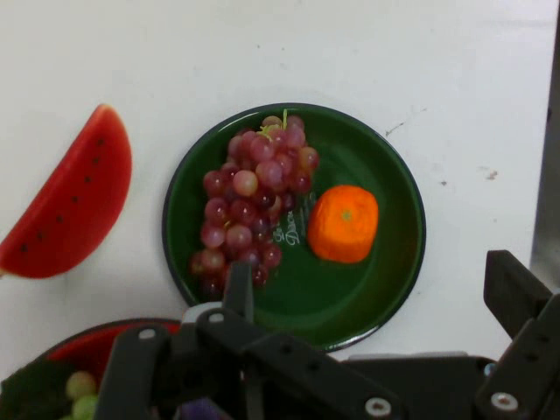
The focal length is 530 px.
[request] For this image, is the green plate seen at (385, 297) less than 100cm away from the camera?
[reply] yes
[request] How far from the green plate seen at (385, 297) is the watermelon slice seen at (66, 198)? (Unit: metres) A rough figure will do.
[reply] 0.27m
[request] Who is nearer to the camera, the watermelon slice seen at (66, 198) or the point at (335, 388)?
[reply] the point at (335, 388)
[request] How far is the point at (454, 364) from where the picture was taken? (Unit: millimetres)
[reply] 113mm
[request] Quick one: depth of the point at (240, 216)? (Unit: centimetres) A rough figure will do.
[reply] 42cm
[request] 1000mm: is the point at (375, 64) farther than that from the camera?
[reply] no
